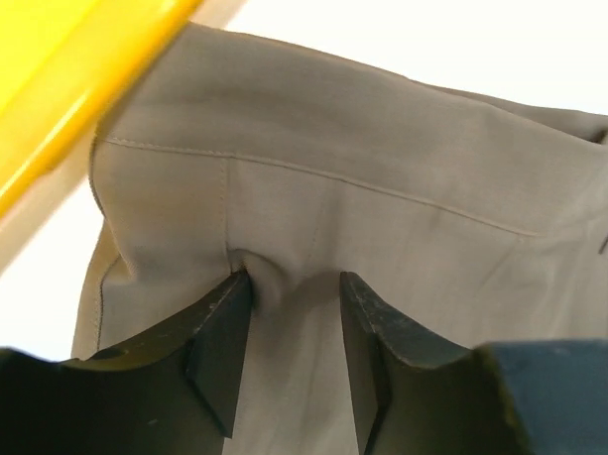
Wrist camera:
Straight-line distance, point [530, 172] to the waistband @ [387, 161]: 3 in.
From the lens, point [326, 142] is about 6 in away.
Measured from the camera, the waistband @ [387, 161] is 6 in away.
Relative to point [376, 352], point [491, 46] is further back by 3 in.
